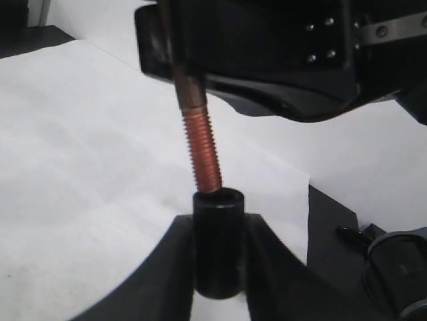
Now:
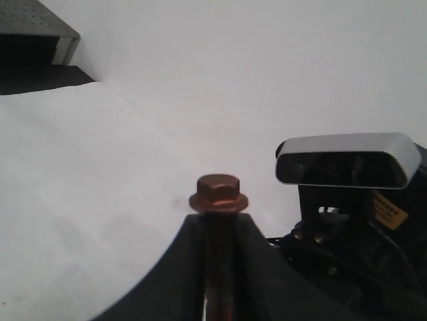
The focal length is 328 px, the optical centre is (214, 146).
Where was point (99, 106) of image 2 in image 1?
[84, 65]
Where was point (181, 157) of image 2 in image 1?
hidden
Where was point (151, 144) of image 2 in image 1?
[145, 99]
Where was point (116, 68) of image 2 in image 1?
[95, 21]
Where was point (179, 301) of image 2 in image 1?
on the gripper
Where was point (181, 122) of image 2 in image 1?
hidden
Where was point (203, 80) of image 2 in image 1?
hidden
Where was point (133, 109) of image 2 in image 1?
[121, 65]
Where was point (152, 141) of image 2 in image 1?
[146, 96]
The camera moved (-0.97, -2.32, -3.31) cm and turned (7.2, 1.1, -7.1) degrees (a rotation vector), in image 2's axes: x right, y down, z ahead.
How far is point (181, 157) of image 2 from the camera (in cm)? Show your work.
In image 1: hidden, so can't triangulate
Estimated depth ≈ 72.9 cm
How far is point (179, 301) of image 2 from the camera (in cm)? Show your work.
In image 1: it moves with the camera, so can't triangulate
Estimated depth ≈ 6.7 cm
